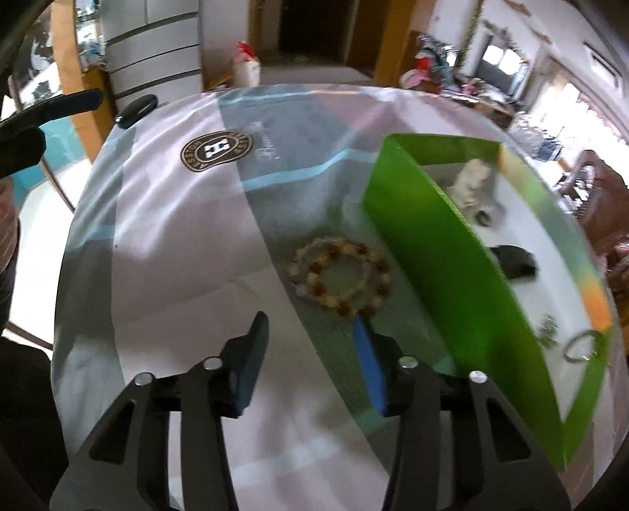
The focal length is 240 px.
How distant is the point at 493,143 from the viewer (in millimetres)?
195

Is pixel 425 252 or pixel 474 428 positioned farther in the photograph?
pixel 425 252

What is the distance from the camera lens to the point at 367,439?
11.7cm

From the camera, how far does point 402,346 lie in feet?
0.50

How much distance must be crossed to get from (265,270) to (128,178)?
0.669 ft

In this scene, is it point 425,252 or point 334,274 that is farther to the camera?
point 334,274

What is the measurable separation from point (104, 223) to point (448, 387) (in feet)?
0.94

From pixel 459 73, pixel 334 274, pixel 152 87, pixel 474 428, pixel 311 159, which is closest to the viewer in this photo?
pixel 474 428

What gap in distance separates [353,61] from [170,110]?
4027 mm

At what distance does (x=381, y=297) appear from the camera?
0.17 metres

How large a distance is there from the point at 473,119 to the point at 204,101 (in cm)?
61.8

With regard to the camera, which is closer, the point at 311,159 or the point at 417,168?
the point at 417,168

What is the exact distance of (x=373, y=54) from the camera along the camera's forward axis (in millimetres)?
2553

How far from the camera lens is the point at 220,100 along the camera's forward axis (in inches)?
12.32

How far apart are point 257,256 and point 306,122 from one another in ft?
0.70

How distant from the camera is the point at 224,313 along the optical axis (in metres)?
0.15

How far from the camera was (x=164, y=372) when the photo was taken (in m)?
0.12

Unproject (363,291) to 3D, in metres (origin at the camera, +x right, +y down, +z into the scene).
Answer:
(0.035, 0.026, 0.170)

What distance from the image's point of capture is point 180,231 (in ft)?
0.59

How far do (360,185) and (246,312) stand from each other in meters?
0.16

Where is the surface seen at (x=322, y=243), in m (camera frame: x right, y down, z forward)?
(0.006, -0.010, 0.187)

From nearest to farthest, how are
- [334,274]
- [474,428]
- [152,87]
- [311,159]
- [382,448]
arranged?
1. [474,428]
2. [382,448]
3. [334,274]
4. [311,159]
5. [152,87]

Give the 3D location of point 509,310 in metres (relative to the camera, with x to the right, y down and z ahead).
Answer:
(0.102, 0.029, 0.094)
